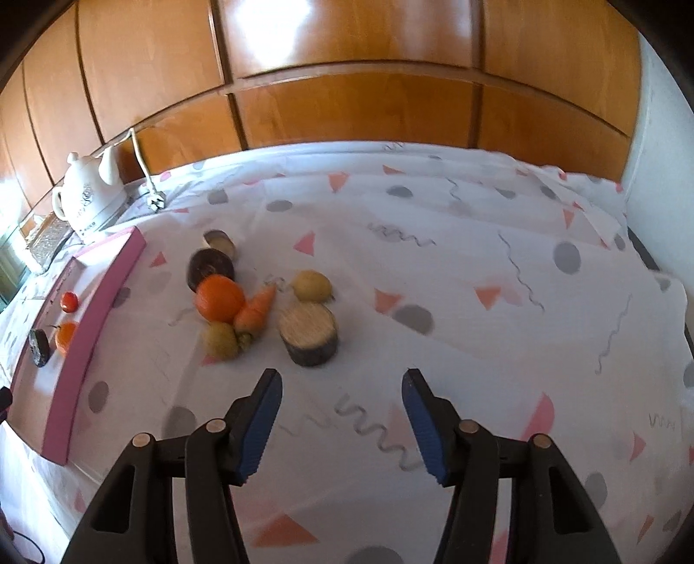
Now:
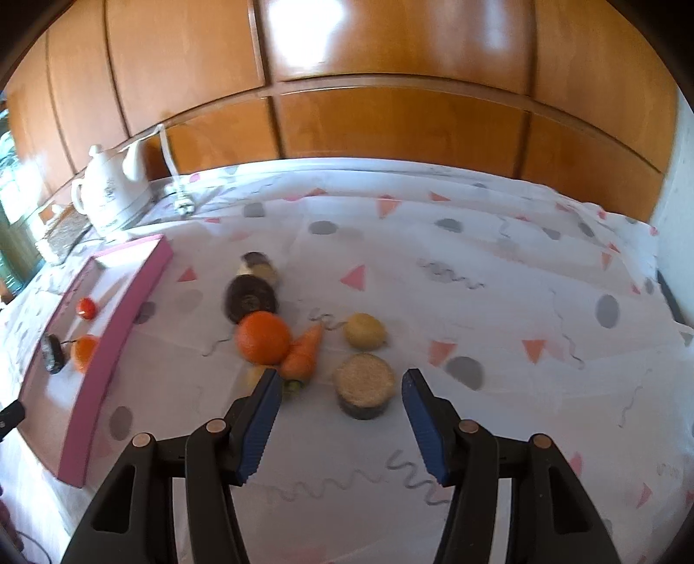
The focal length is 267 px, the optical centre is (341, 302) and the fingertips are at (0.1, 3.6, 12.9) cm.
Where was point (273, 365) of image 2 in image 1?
[227, 321]
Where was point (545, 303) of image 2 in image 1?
[499, 254]
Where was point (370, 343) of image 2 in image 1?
[316, 295]
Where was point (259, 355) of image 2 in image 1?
[213, 312]
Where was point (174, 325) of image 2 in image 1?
[145, 304]
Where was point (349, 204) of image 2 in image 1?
[304, 183]
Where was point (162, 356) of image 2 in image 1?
[134, 331]
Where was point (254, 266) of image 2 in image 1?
[213, 240]
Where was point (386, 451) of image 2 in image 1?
[334, 396]
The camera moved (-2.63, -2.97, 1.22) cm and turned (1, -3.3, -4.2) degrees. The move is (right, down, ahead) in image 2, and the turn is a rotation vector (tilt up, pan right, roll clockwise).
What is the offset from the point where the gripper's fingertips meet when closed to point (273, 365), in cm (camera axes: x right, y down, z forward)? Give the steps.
Match in image 1: (227, 321)
Lens distortion: small
Corrected for the turn = (227, 321) rotated by (-1, 3.3, 4.2) degrees = (243, 318)
Shift in y = 318 - 365 = -47 px
Pixels from centre = 318 - 302 = 16 px
Depth = (focal length * move down - pixels from centre * move ahead) / shift = (267 * (-2.97) - 16 * 1.22) / (-47) = (-792.99 - 19.52) / (-47) = -812.51 / (-47) = 17.3 cm
Right of the camera: about -4.6 cm
Down from the camera: about 4.2 cm
From the fingertips = (right, down, depth) - fingertips = (-4.6, 4.2, 17.3) - (0.1, 3.6, 12.9) = (-4.7, 0.6, 4.4) cm
Between the fingers? no
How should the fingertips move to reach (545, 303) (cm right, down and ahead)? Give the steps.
Match in image 1: (499, 254)
Lens distortion: too large to triangulate
Estimated depth: about 18.7 cm
Right of the camera: about 18.2 cm
Down from the camera: about 0.0 cm
From the fingertips = (right, down, depth) - fingertips = (18.2, 0.0, 18.7) - (0.1, 3.6, 12.9) = (18.1, -3.6, 5.8) cm
Between the fingers? no
